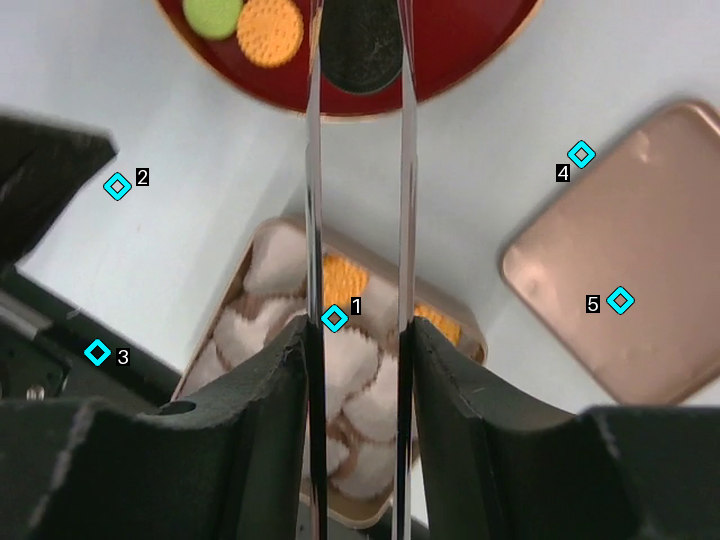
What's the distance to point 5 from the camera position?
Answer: 33.6cm
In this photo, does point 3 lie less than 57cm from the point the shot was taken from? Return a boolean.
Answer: true
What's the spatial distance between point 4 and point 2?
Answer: 36.3cm
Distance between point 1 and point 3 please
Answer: 23.2cm
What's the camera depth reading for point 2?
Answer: 35.8cm
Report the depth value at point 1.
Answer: 34.0cm
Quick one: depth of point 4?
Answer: 31.9cm
